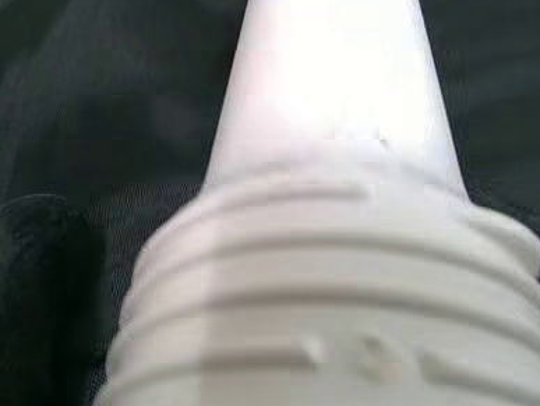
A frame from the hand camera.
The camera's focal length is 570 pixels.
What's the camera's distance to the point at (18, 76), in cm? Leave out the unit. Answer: 12.0
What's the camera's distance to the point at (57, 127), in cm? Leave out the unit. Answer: 11.2
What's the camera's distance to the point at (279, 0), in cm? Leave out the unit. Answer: 10.4
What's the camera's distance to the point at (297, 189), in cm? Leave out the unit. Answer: 6.6
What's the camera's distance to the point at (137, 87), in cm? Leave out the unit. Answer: 11.9
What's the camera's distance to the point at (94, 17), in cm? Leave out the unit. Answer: 13.3
